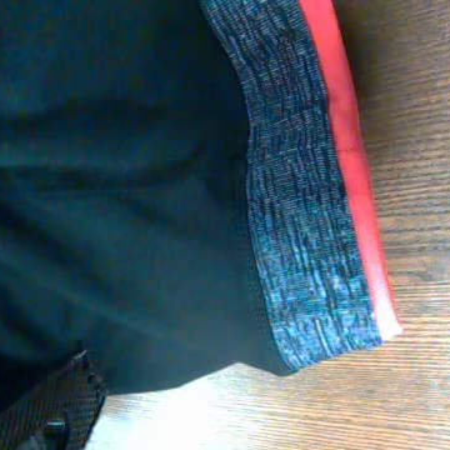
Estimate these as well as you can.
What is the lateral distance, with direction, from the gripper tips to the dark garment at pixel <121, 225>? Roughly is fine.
I'd say 0.08 metres to the left.
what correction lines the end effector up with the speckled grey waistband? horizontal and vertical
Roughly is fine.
0.00 metres to the right and 0.03 metres up, then it's aligned.
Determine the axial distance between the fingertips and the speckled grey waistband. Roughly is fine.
Around 0.06 metres forward.
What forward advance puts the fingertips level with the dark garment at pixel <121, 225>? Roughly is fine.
0.10 metres.
